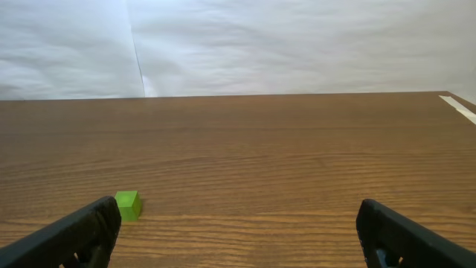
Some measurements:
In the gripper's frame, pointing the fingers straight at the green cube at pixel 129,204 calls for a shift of 13.4 centimetres to the left and 13.9 centimetres down.
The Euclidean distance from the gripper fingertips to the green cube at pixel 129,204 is 24.2 centimetres.
